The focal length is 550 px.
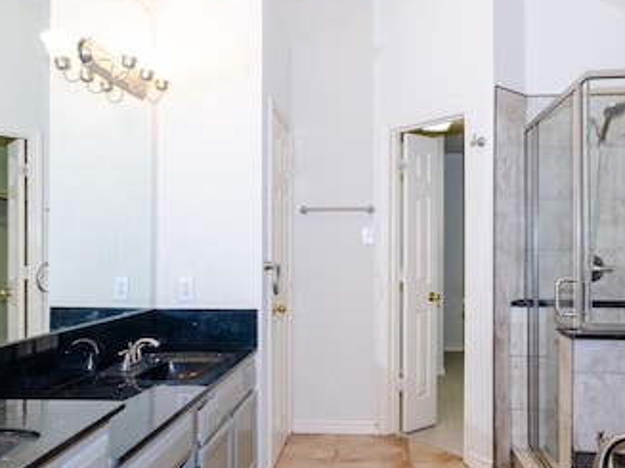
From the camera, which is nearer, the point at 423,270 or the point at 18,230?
the point at 18,230

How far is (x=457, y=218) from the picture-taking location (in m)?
6.09

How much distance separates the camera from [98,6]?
7.78ft

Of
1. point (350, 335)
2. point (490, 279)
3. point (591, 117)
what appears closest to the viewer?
point (591, 117)

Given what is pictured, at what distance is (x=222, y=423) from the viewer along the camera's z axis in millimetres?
2258

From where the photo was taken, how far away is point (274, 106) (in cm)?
308

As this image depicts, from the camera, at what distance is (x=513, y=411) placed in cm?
304

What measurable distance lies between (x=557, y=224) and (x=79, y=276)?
2.21 m

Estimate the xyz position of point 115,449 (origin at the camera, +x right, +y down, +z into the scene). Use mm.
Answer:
(-519, 571, 1466)

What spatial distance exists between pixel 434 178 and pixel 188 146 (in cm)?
185

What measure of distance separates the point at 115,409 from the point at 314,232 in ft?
7.65

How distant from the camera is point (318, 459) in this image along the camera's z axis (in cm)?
325

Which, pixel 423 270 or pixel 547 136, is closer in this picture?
pixel 547 136

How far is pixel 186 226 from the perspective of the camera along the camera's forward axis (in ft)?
9.46

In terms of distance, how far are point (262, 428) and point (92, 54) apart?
77.8 inches

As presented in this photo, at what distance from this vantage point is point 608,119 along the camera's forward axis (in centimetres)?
270

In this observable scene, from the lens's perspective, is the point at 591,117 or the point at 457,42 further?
the point at 457,42

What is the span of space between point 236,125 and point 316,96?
1.02m

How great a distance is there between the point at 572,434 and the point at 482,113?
1741 millimetres

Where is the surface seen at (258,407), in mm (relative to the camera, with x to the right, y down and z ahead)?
(-278, 912, 2894)

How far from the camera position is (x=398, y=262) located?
142 inches

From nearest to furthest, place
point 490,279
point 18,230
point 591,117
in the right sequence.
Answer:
point 18,230 < point 591,117 < point 490,279

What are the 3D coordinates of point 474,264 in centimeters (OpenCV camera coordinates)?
(92, 17, 310)
